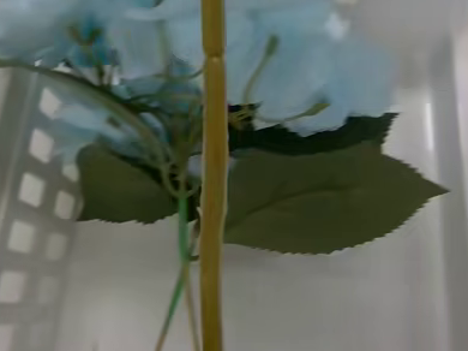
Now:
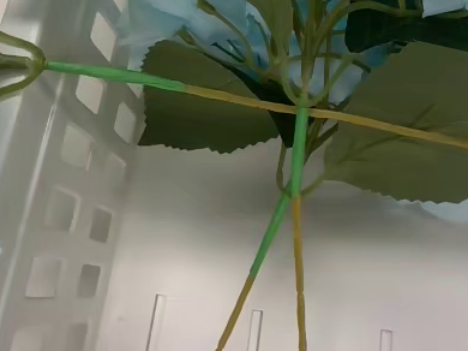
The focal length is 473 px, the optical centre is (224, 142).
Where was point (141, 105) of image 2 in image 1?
[78, 187]
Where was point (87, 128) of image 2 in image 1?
[30, 219]
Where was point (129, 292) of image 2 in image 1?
[72, 342]
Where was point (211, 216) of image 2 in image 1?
[138, 276]
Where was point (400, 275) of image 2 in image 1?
[286, 314]
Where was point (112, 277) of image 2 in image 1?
[58, 330]
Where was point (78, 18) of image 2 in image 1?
[19, 140]
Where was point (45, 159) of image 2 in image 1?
out of view
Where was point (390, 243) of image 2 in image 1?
[278, 289]
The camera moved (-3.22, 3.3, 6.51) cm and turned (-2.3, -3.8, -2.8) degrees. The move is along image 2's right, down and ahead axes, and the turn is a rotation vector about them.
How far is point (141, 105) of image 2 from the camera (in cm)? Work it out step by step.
In image 1: (78, 187)
Lens distortion: small
With the camera's turn undone = (78, 187) rotated by (2.3, 3.8, 2.8) degrees = (111, 161)
Parallax in y = 161 - 105 = 56 px
Pixels from centre = 161 - 142 = 19 px
Depth = (focal length * move down - pixels from centre * move ahead) / parallax = (473 * 3.3 - 19 * 6.51) / 56 = (1560.9 - 123.69) / 56 = 1437.21 / 56 = 25.7 cm
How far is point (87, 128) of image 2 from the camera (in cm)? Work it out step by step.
In image 1: (30, 219)
Lens distortion: small
With the camera's turn undone = (30, 219) rotated by (2.3, 3.8, 2.8) degrees = (64, 189)
Parallax in y = 189 - 128 = 61 px
Pixels from centre = 189 - 142 = 47 px
Depth = (focal length * move down - pixels from centre * move ahead) / parallax = (473 * 3.3 - 47 * 6.51) / 61 = (1560.9 - 305.97) / 61 = 1254.93 / 61 = 20.6 cm
